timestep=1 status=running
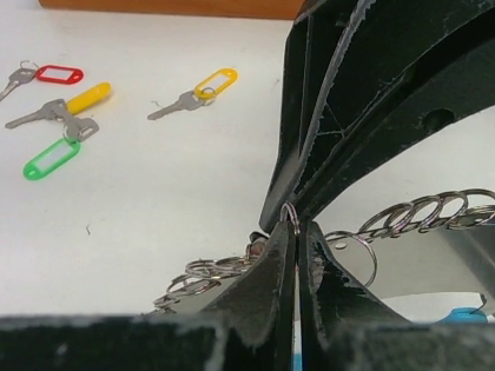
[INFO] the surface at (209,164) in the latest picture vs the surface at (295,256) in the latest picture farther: the surface at (209,164) in the latest picture
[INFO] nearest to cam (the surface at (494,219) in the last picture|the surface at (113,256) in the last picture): the surface at (494,219) in the last picture
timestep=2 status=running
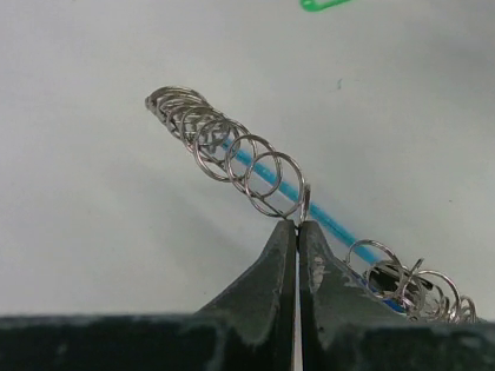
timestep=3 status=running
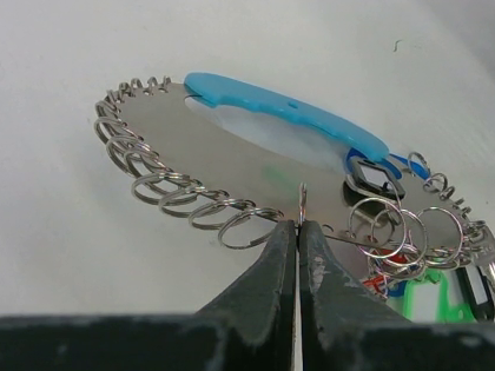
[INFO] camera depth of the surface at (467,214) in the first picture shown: 17.7 cm
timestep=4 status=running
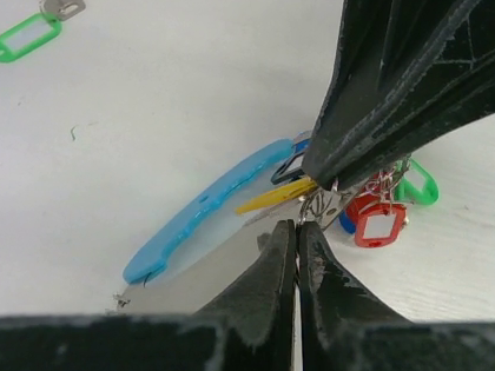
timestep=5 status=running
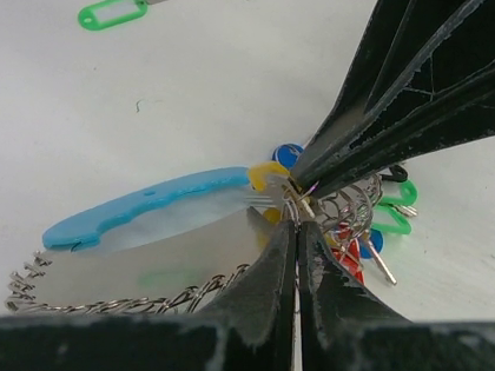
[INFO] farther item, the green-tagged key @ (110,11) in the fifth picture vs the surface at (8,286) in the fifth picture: the green-tagged key @ (110,11) in the fifth picture
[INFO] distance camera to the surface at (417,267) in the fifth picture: 26.0 cm
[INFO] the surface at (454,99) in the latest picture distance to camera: 11.4 cm
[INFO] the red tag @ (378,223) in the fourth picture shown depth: 21.4 cm
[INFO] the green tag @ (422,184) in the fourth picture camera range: 26.5 cm
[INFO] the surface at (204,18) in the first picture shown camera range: 51.0 cm
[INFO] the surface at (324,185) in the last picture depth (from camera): 15.4 cm
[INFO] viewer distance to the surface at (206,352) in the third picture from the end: 3.3 cm
